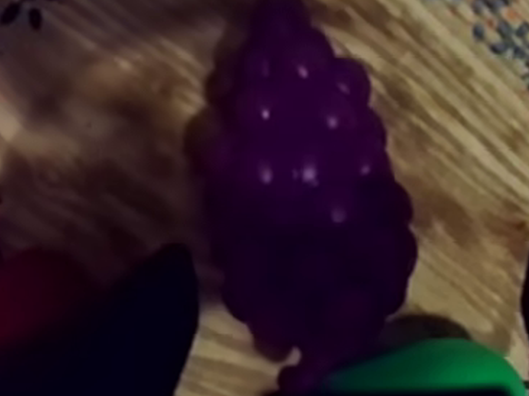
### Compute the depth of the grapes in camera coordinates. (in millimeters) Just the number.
160

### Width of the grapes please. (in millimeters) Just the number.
61

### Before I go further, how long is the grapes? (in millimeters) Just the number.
104

